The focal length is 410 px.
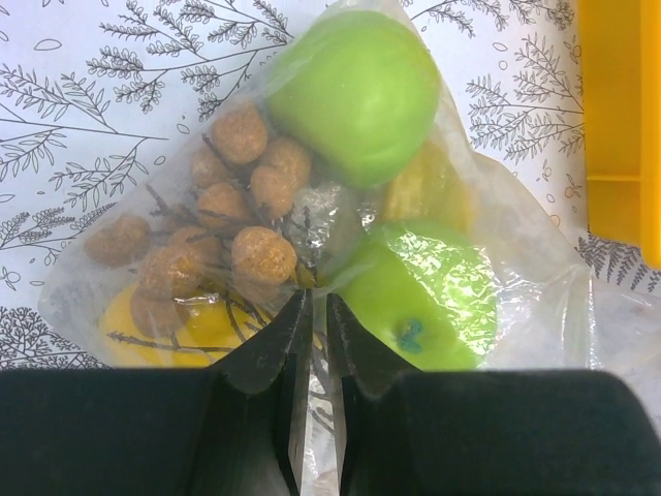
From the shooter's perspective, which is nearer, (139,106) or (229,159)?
(229,159)

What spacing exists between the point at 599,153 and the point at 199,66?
0.875 feet

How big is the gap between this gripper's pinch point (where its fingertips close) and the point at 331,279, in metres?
0.014

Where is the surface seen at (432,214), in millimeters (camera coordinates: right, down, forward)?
(48, -16, 176)

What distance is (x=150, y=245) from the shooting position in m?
0.175

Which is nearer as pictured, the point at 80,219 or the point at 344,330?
the point at 344,330

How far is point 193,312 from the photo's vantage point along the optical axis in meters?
0.161

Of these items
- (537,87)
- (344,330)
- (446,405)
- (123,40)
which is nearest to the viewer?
(446,405)

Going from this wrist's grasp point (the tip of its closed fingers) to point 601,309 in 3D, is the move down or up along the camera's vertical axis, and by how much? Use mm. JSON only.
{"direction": "down", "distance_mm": 29}

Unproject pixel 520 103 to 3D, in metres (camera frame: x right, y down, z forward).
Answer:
(0.133, -0.099, 0.270)

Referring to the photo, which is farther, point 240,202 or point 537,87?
point 537,87

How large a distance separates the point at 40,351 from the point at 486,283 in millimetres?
224

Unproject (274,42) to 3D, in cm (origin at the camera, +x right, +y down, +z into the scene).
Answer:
(-2.6, -11.3, 21.8)

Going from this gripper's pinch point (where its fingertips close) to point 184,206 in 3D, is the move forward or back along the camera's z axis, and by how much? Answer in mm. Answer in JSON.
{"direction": "forward", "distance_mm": 36}

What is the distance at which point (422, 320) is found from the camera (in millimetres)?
148

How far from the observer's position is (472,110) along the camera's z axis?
0.855 feet

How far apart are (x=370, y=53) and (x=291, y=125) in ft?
0.137

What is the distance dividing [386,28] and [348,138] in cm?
5.0

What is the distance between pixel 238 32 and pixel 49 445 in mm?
225

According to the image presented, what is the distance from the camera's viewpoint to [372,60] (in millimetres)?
158

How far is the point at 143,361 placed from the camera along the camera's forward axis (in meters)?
0.170

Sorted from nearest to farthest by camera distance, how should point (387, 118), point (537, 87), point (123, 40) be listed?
point (387, 118) < point (123, 40) < point (537, 87)

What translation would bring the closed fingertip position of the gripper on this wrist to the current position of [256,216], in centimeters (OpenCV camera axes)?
(-2.5, -3.2, 1.3)

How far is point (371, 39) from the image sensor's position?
0.527 ft

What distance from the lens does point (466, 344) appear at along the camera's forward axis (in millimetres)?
148

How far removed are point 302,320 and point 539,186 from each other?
24.2cm

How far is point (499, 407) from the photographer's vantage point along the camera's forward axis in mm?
32
